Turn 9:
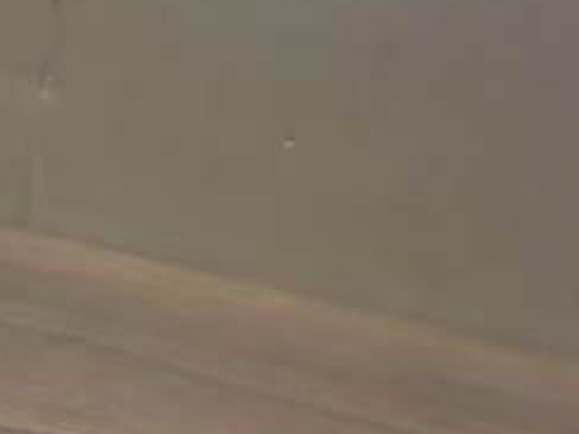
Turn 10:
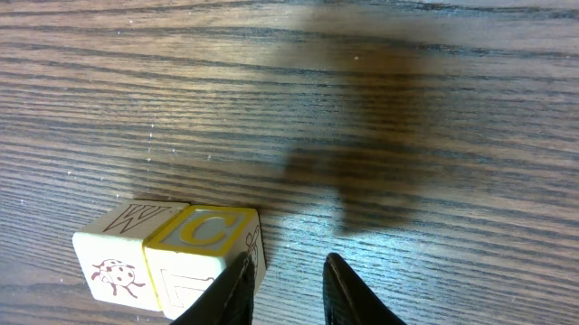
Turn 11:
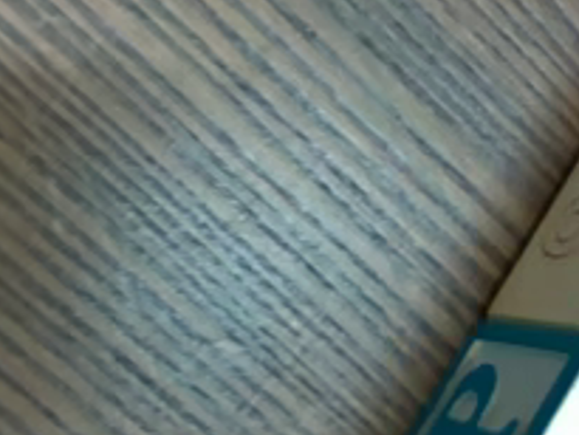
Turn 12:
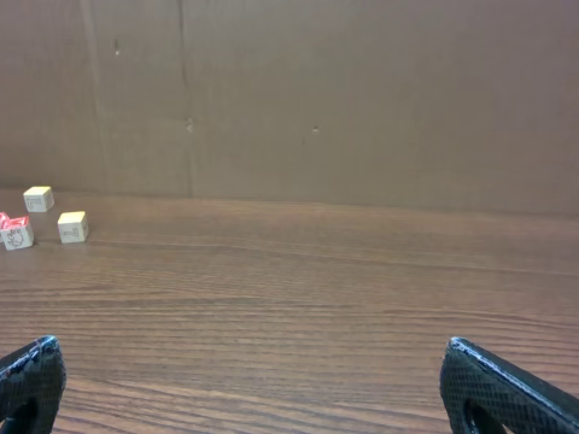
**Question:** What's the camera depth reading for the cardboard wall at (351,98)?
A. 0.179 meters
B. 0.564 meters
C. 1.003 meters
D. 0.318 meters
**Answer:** B

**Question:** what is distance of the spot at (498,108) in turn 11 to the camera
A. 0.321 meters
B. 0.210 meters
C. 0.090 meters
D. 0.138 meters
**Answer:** D

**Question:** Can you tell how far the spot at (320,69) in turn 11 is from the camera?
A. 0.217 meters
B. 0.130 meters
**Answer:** B

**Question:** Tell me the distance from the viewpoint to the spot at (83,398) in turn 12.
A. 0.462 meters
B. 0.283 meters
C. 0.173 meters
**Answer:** B

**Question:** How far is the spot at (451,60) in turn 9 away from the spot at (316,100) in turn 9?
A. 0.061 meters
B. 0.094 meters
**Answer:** B

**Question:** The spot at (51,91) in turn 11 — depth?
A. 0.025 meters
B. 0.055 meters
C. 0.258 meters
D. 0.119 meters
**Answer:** D

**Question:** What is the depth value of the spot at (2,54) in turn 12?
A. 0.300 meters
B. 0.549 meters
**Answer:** B

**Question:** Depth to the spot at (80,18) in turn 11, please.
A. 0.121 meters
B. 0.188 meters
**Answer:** A

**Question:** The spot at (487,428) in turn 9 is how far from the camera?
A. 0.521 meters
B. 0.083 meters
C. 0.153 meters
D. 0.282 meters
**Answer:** A

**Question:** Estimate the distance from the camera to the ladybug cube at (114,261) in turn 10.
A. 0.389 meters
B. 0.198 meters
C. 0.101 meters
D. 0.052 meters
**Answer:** C

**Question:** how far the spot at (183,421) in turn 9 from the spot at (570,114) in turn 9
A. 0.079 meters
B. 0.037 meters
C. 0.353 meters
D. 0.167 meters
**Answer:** C

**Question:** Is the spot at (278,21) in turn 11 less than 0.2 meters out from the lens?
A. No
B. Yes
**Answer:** B

